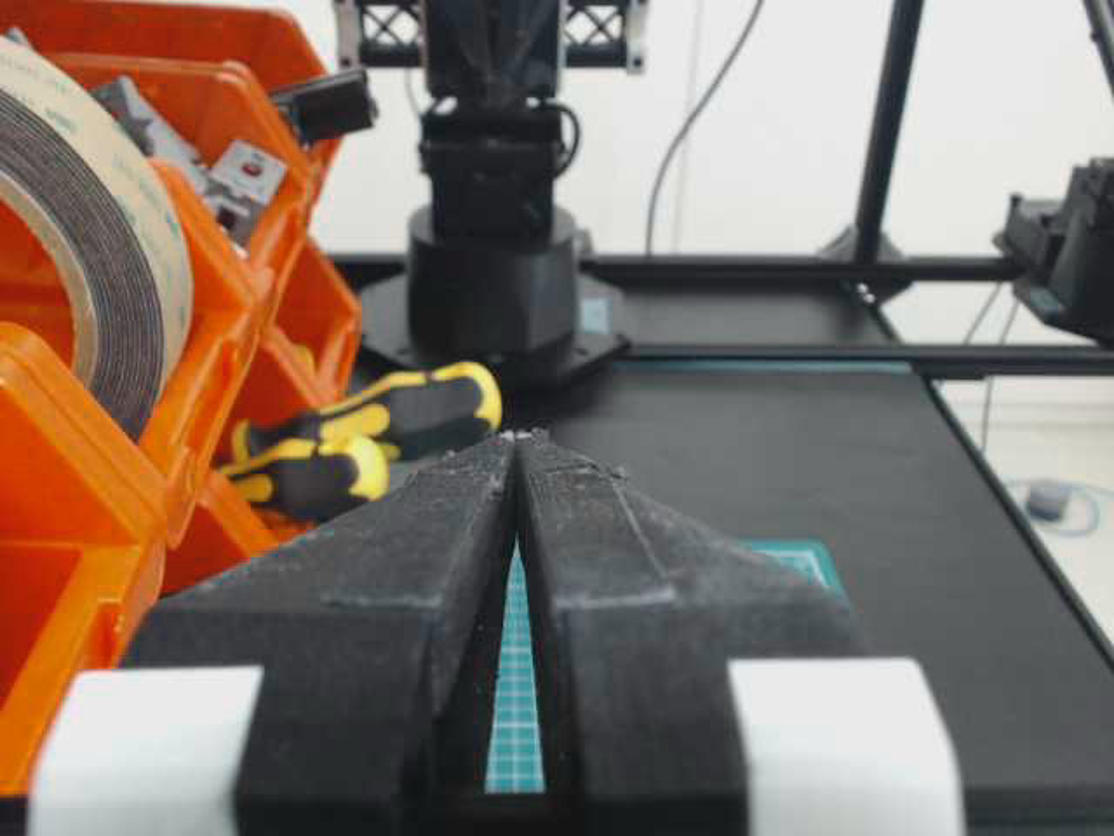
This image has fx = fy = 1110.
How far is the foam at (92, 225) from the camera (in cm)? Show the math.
Physical size: about 3.1 cm
Endpoints: (43, 247), (166, 194)
Size in the image = sqrt((166 - 43)^2 + (247 - 194)^2) = 134 px
Depth = focal length * physical size / size in the image = 1110 * 3.1 / 134 = 25.7 cm
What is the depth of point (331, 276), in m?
0.513
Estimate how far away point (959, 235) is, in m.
1.995
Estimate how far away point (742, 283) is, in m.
0.962
